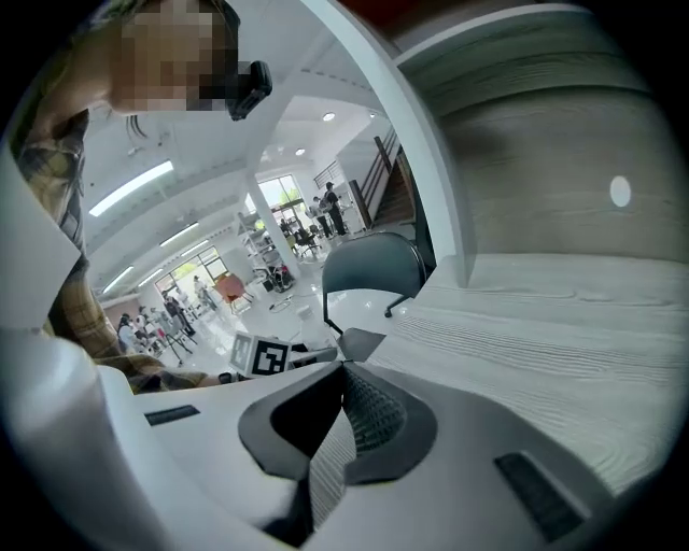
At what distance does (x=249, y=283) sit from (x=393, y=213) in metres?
4.269

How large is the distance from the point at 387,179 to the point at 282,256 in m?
3.646

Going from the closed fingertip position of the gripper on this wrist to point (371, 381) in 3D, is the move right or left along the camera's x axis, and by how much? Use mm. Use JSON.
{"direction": "right", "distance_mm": 21}

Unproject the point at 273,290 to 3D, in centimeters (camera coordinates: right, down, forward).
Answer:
(-162.4, 23.2, 353.0)

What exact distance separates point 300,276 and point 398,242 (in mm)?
3363

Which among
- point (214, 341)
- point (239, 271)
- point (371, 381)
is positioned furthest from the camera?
point (239, 271)

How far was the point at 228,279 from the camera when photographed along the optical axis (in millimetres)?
3182

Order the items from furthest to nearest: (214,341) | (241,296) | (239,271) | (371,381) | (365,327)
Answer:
(239,271) → (241,296) → (214,341) → (365,327) → (371,381)

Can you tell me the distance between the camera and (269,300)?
3.009 m

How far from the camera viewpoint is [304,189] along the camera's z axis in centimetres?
421.2

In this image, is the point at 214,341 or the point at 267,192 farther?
the point at 267,192

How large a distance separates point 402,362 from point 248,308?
3.669 metres

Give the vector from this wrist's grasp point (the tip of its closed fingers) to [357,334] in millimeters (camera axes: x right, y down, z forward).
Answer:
(67, 197, 616)

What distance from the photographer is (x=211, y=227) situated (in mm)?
3516

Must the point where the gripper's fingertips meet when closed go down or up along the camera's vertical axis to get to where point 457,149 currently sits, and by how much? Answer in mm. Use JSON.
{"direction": "up", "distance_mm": 284}

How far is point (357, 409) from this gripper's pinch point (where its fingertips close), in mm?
38

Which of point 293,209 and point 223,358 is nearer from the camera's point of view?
point 223,358

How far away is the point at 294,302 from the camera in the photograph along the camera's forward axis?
247.3 centimetres

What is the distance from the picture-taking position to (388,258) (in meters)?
0.467

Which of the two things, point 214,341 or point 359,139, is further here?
point 359,139

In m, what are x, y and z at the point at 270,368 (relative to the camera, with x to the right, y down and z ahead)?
(-0.120, 0.144, 0.231)

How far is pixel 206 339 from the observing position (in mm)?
2544

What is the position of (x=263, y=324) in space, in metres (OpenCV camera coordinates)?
(-1.222, 0.667, 2.233)

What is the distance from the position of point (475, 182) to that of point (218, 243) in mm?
5085

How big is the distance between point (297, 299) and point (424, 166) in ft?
8.227

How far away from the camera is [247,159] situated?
8.118ft

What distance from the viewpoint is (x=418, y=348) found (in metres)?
0.178
